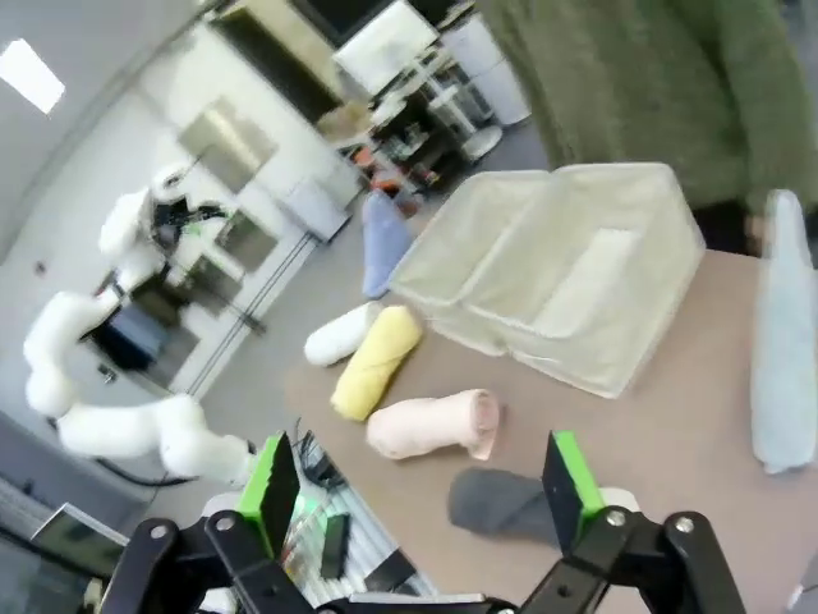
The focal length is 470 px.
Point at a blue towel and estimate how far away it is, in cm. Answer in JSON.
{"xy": [387, 239], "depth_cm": 107.7}
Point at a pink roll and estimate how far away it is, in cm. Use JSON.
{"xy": [413, 427], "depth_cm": 66.0}
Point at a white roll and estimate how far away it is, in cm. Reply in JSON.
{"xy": [339, 338], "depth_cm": 101.2}
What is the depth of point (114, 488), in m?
3.98
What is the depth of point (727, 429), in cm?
41.8
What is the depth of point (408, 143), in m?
3.33
